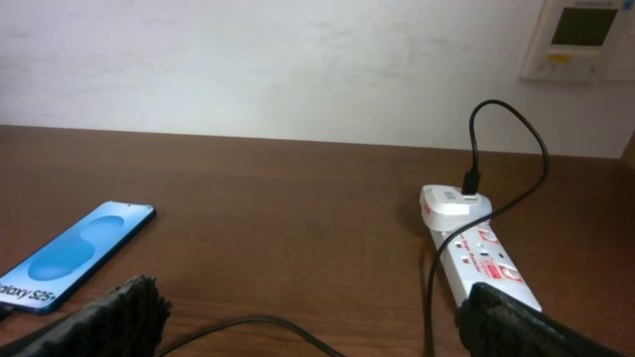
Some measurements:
Lateral shift needed to align the end effector with the white adapter seen at (455, 202)? In centimetres, please.
Lining my fingers up with the white adapter seen at (455, 202) takes a sideways move of 15.0 cm to the right.
I need the distance between the fingertips and the white power strip seen at (487, 263). In centimetres, please.
Distance from the claw tips to the white power strip seen at (487, 263) is estimated at 27.9 cm.
How far does the TCP still need to travel forward to reach the level of the white adapter seen at (455, 202)? In centimetres, please.
Only counting the approach direction, the white adapter seen at (455, 202) is forward of the fingertip plane by 23.2 cm.
